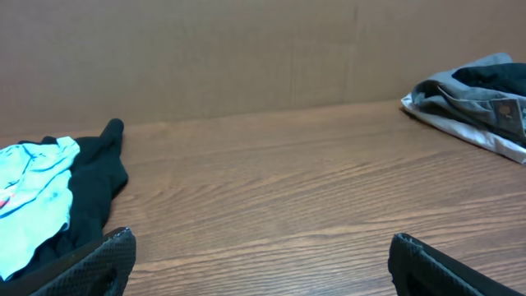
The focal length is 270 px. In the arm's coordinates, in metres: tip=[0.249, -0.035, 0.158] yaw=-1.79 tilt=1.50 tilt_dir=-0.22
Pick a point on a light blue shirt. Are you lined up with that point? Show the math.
Light blue shirt: at (35, 173)
Spot straight below the gripper: below the picture
Error right in the picture ≈ -0.333 m
Error up in the picture ≈ 0.250 m
Picture right, in the arm's axes = (cos(yaw), sin(yaw)) = (cos(-1.79), sin(-1.79)) = (-0.217, -0.976)
Picture up, in the arm's axes = (-sin(yaw), cos(yaw)) = (0.976, -0.217)
Move = error right × picture right + error up × picture up = -0.333 × (-0.217, -0.976) + 0.250 × (0.976, -0.217) = (0.316, 0.271) m
New position = tip + move = (0.249, -0.035) + (0.316, 0.271) = (0.565, 0.236) m
Length of the move = √(0.316² + 0.271²) = 0.416 m
Lined up (within 0.02 m)? 0.416 ≥ 0.02, so no
